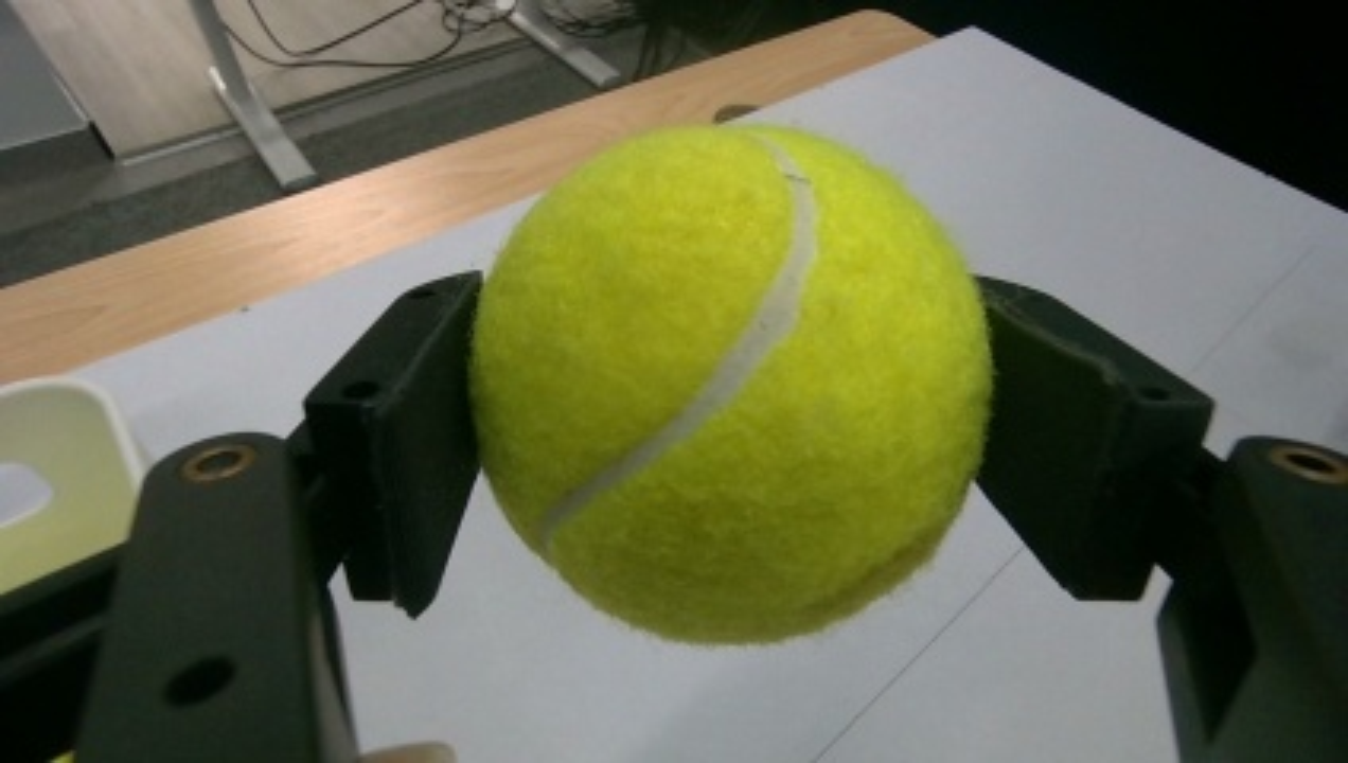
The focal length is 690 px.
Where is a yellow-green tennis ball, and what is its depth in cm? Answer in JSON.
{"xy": [732, 367], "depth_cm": 7.3}
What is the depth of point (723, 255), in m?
0.075
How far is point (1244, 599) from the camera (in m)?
0.063
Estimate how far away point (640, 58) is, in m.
1.988
